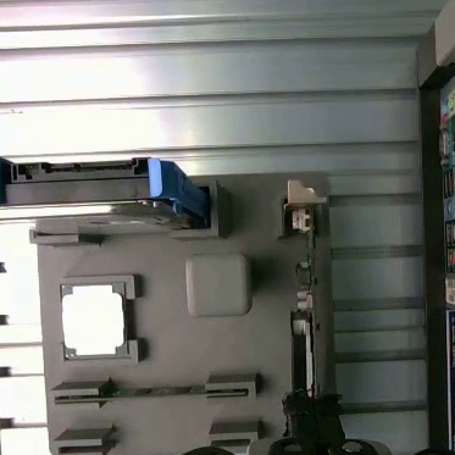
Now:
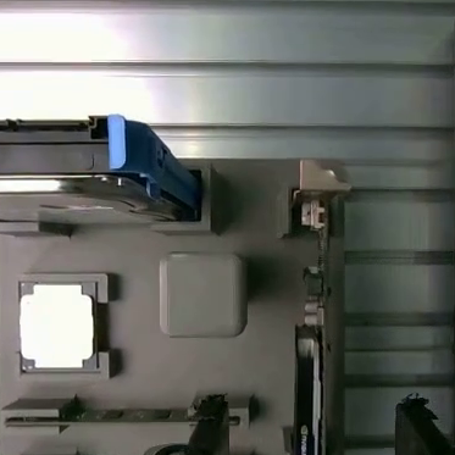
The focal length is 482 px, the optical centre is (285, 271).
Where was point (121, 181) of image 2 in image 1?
[156, 203]
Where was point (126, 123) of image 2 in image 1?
[161, 163]
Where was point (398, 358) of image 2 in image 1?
[379, 336]
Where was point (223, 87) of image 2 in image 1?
[223, 114]
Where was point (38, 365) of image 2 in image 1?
[78, 353]
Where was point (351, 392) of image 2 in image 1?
[341, 367]
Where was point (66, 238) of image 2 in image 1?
[97, 246]
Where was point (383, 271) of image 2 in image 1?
[364, 264]
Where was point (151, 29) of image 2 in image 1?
[159, 68]
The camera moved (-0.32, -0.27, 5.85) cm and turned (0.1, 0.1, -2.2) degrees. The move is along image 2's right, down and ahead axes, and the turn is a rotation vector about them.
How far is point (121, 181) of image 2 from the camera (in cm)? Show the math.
In image 1: (156, 203)
Lens distortion: small
Without the rotation = (156, 203) rotated by (-0.1, -0.1, 2.2) degrees = (158, 199)
Shift in x = 158 − 121 = 37 px
Pixels from centre = 158 − 285 = -127 px
Depth = (focal length × move right − pixels from centre × move ahead) ÷ shift = (482 × (-0.32) − (-127) × 5.85) ÷ 37 = (-154.24 − (-742.95)) ÷ 37 = 588.71 ÷ 37 = 15.9 cm
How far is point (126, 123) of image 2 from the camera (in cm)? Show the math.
In image 1: (161, 163)
Lens distortion: small
Without the rotation = (161, 163) rotated by (-0.1, -0.1, 2.2) degrees = (164, 159)
Shift in x = 164 − 126 = 38 px
Pixels from centre = 164 − 285 = -121 px
Depth = (focal length × move right − pixels from centre × move ahead) ÷ shift = (482 × (-0.32) − (-121) × 5.85) ÷ 38 = (-154.24 − (-707.85)) ÷ 38 = 553.61 ÷ 38 = 14.6 cm
